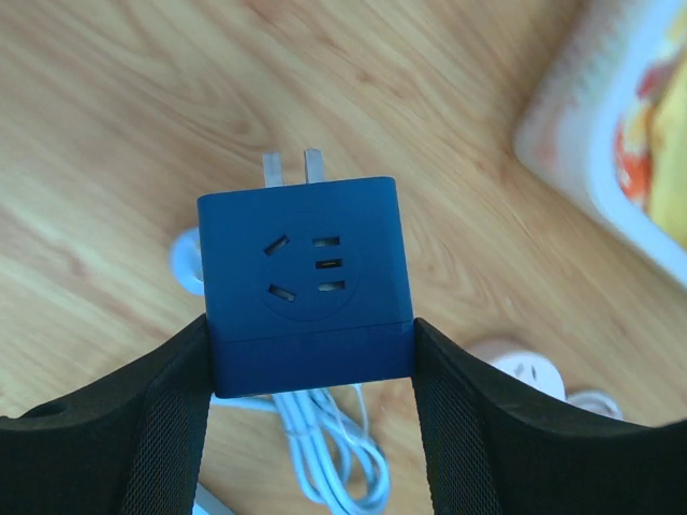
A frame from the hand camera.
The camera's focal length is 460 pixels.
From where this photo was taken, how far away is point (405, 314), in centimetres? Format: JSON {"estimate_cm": 13.2}
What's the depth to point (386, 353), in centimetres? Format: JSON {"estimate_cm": 13.1}
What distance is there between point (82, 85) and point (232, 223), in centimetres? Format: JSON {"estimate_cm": 15.2}
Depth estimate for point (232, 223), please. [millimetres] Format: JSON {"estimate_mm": 129}
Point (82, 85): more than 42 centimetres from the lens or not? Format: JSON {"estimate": false}
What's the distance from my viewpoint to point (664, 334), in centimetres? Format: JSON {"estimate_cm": 41.2}
